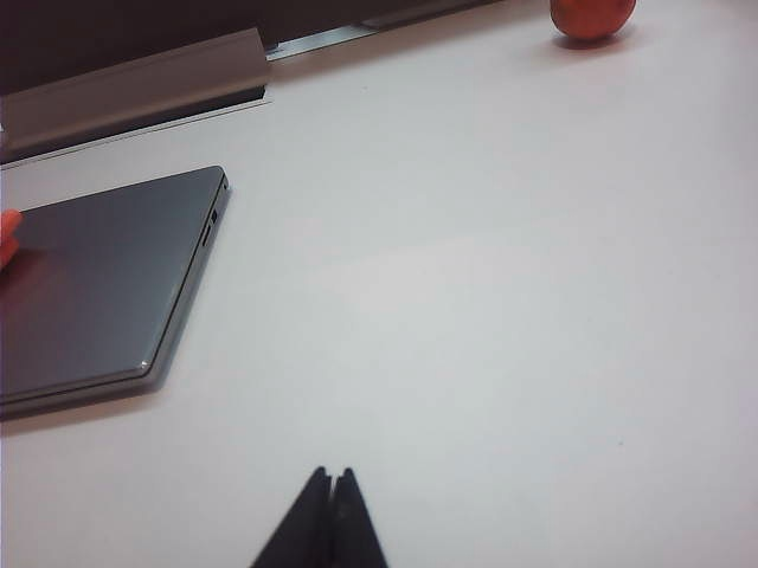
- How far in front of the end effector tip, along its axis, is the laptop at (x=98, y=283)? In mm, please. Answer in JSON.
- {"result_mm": 240}
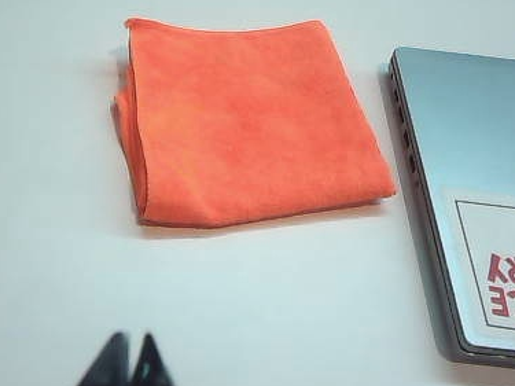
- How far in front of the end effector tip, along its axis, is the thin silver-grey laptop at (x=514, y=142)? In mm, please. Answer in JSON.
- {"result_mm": 279}
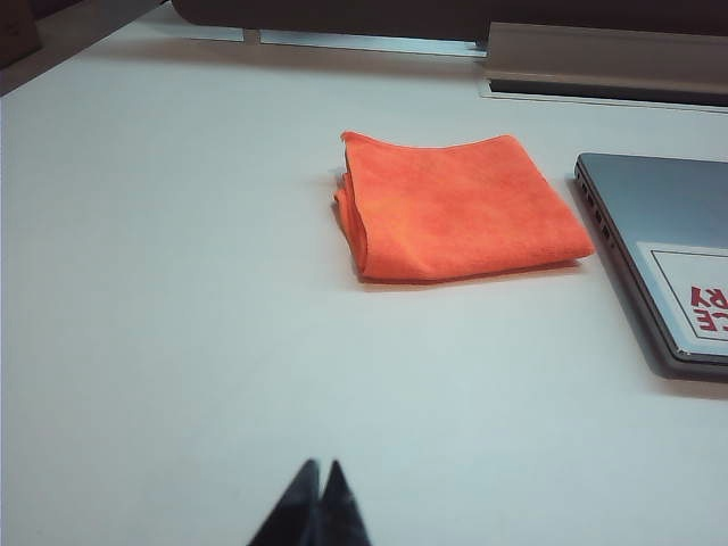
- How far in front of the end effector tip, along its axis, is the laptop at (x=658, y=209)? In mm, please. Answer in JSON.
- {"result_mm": 280}
